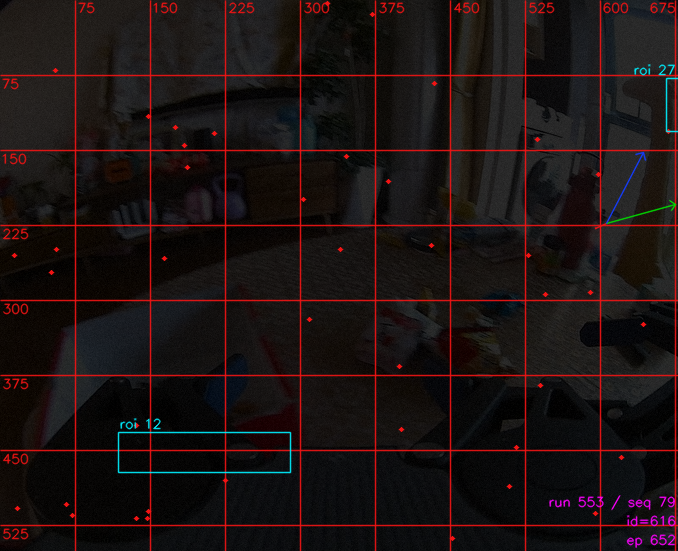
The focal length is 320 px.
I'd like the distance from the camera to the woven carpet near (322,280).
roughly 0.617 meters
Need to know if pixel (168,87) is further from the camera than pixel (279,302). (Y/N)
Y
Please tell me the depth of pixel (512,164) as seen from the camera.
roughly 1.657 meters
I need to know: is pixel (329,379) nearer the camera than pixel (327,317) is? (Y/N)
Y
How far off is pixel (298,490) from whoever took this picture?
roughly 0.049 meters
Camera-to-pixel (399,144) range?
roughly 1.772 meters
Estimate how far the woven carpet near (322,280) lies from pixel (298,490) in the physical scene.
roughly 0.570 meters
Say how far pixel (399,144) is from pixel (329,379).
roughly 1.713 meters
